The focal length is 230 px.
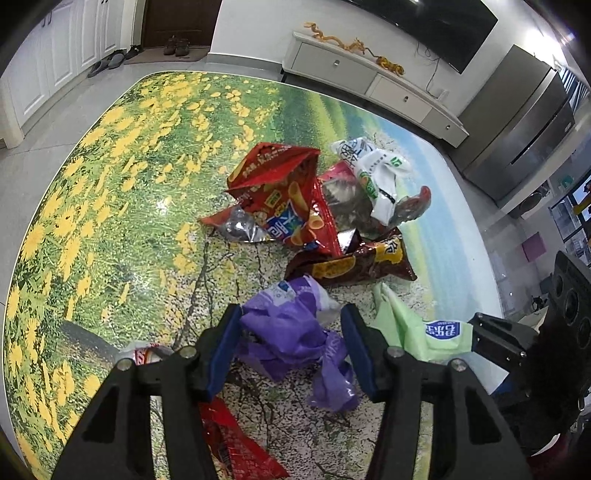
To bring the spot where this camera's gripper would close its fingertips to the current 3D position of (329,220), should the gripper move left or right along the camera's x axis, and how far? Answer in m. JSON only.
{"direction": "right", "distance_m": 0.026}

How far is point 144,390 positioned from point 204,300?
72 mm

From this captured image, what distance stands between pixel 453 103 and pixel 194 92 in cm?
251.8

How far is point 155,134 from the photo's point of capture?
0.177 meters

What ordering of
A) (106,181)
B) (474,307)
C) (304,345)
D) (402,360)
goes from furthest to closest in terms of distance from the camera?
1. (474,307)
2. (106,181)
3. (304,345)
4. (402,360)

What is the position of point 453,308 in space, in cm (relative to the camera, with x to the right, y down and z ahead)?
(17.3, 6.4, 19.2)

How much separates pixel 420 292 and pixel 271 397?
0.518 ft

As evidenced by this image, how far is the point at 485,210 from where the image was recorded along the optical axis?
5.369 feet

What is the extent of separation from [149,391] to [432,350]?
15.9cm

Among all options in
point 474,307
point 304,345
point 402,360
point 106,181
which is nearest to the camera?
point 402,360

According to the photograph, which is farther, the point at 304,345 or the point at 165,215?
the point at 165,215

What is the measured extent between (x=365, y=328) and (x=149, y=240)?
0.467 ft

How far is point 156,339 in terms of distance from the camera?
10.8 centimetres

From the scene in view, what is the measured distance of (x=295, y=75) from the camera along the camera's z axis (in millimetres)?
1385

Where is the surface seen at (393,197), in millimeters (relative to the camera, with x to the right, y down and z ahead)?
(77, -39, 158)

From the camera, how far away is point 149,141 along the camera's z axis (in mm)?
171

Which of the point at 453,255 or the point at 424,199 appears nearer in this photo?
the point at 424,199

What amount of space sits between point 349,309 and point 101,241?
0.553ft

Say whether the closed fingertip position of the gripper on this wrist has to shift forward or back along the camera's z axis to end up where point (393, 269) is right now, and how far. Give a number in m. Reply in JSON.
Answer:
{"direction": "forward", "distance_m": 0.029}

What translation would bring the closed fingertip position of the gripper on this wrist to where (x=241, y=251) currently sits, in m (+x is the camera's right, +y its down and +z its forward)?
(-0.034, -0.033, 0.021)

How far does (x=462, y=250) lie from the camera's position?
24.5cm

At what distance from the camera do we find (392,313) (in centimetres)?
13.6

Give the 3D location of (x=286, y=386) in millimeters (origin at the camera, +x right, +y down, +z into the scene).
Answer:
(-4, 83, 119)

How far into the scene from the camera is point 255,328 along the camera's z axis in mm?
107

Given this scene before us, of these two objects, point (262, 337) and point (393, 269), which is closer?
point (262, 337)

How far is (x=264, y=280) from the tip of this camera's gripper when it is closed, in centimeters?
2.9

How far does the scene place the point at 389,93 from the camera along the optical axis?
134.7 cm
